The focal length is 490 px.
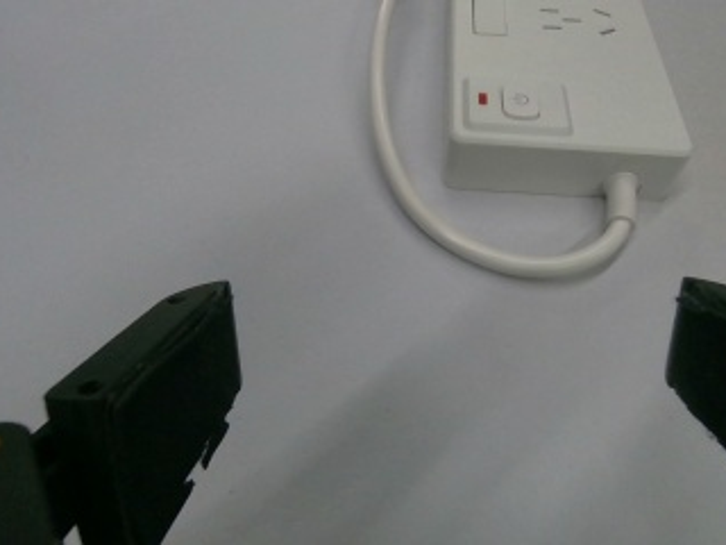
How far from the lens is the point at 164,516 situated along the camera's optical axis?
0.072 m

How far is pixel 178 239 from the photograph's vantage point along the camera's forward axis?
0.182m

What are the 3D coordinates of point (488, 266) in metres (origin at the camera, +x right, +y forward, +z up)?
(0.043, 0.165, 0.002)

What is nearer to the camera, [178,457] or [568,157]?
[178,457]

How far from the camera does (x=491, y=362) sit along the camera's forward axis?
15.1cm

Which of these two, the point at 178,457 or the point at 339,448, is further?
the point at 339,448

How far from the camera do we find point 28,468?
2.27 inches

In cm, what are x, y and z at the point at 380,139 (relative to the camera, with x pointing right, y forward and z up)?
(0.7, 18.8, 5.1)

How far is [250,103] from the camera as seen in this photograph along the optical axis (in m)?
0.219

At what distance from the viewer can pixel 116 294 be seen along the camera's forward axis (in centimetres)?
17.1

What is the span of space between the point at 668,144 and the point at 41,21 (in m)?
0.293

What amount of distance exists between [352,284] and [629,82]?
0.433ft

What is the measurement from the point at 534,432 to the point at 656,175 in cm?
10.4

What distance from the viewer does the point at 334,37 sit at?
0.242 metres

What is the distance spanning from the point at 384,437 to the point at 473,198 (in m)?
0.094

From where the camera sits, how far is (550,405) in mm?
143

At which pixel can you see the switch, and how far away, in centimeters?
(522, 103), 17.3 centimeters

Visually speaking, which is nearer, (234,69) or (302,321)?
(302,321)
